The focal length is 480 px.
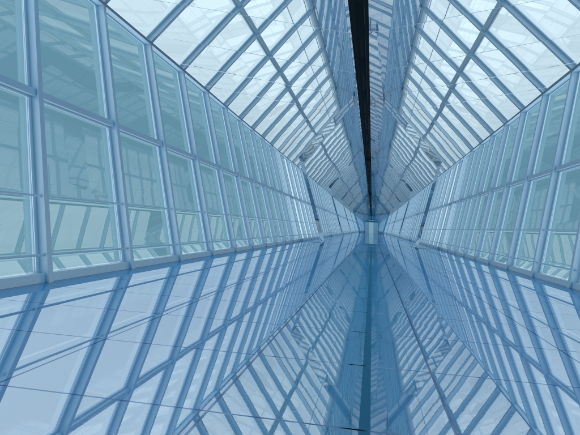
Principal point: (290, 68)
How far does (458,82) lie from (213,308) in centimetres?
792

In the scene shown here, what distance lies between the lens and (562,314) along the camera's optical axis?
5159mm

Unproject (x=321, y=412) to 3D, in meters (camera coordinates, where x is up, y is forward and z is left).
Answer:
(-1.48, 2.06, -0.13)

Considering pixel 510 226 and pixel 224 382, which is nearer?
pixel 224 382

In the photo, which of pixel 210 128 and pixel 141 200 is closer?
pixel 210 128

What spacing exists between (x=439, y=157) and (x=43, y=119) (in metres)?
20.0

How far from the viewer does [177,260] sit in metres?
9.05

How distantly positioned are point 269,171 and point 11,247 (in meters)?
29.6

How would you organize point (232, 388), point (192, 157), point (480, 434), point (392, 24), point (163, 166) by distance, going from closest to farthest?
point (480, 434) → point (232, 388) → point (392, 24) → point (163, 166) → point (192, 157)

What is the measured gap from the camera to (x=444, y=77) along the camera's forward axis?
10.1 metres

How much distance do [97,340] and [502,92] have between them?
11212 mm

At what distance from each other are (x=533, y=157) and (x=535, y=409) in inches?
452

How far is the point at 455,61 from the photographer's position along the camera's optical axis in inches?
359

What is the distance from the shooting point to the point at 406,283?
7339mm

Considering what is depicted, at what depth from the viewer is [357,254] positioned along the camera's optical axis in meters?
14.7

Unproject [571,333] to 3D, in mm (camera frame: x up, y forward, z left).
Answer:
(-2278, 4118, -2415)

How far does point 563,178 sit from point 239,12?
24.9m

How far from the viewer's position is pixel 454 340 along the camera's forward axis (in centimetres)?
361

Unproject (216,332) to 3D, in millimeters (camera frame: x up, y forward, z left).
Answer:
(-1890, 3423, 524)

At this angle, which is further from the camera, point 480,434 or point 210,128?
point 210,128

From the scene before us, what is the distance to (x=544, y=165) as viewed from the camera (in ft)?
86.6

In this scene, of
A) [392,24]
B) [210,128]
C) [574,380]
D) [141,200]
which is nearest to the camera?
[574,380]

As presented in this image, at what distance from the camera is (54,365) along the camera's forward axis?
250 cm
